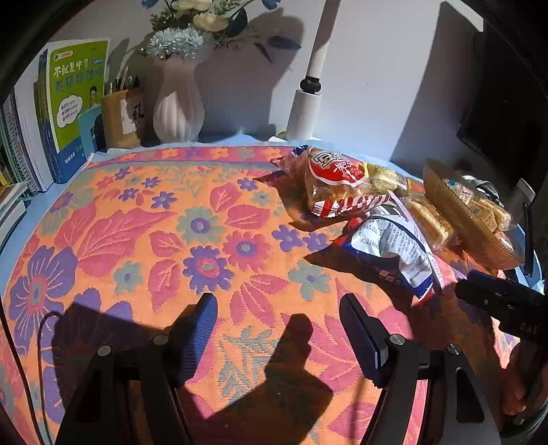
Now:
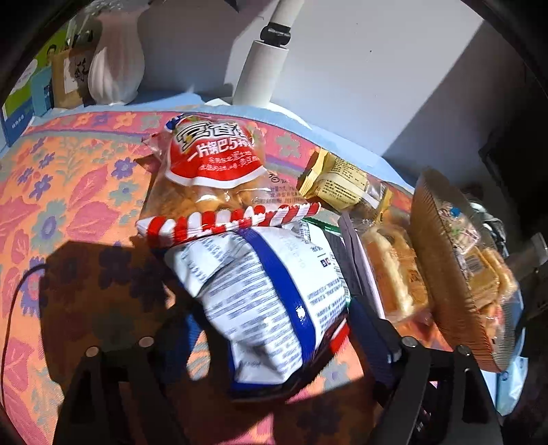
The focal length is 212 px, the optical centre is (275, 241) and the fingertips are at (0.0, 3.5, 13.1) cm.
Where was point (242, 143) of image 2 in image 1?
[352, 163]
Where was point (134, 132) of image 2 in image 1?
[236, 161]
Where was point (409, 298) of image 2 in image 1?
[442, 228]
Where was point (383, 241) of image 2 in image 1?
[416, 204]
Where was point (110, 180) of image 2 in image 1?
[243, 191]
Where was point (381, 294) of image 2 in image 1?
[427, 230]
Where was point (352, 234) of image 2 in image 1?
[400, 205]
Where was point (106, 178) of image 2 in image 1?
[238, 191]
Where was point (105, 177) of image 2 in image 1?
[236, 190]
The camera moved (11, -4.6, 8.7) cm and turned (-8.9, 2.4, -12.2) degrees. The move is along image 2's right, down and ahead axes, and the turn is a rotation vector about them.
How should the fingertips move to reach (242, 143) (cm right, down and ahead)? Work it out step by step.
In image 1: (352, 163)
Lens distortion: too large to triangulate
Estimated depth ≈ 11.4 cm
Right of the camera ≈ -1.9 cm
Down from the camera ≈ -5.8 cm
From the fingertips = (right, down, depth) - fingertips = (-1.9, -5.8, 11.4) - (0.0, 3.5, 13.1) = (-1.9, -9.3, -1.7) cm
If I closed now, would that point be between the fingertips? no
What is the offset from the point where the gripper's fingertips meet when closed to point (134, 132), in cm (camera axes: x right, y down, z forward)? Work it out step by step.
In image 1: (236, 161)
Lens distortion: too large to triangulate
Estimated depth ≈ 15.9 cm
Right of the camera ≈ -14.4 cm
Down from the camera ≈ -11.2 cm
From the fingertips = (right, down, depth) - fingertips = (-14.4, -11.2, 15.9) - (0.0, 3.5, 13.1) = (-14.4, -14.7, 2.8) cm
If I closed now, would that point be between the fingertips? no
